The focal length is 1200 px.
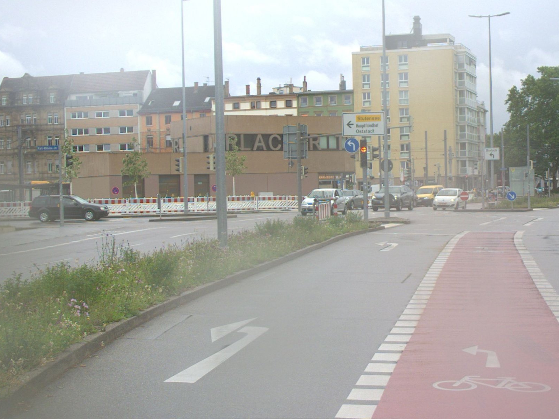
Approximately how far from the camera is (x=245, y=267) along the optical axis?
815 inches

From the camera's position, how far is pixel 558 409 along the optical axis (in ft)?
27.9

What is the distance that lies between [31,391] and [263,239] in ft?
67.5

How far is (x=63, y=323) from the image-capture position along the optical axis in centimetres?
1164

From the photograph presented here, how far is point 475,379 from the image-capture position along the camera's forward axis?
985cm

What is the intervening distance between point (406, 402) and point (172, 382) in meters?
2.05

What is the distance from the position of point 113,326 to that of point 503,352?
12.6ft

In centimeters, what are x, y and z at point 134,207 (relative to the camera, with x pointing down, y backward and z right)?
(-12, -7543, -911)

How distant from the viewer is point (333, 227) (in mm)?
35158

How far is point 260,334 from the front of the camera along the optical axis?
12.8m

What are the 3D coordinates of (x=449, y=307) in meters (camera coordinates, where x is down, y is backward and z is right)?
(1.30, -16.00, 2.27)

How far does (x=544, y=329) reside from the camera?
13558mm

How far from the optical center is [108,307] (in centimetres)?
1380

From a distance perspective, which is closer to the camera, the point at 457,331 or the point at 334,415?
the point at 334,415

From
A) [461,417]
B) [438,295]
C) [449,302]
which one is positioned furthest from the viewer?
[438,295]

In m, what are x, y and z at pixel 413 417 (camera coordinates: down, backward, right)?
(1.41, -8.16, 0.91)

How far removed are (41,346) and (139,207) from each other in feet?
217

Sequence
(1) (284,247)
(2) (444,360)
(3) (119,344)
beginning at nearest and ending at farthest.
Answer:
(2) (444,360) < (3) (119,344) < (1) (284,247)

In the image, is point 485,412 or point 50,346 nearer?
point 485,412

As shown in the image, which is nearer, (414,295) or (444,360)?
(444,360)

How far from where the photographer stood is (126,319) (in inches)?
498

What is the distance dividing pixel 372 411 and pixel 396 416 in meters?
0.17

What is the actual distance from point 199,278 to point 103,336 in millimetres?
6475
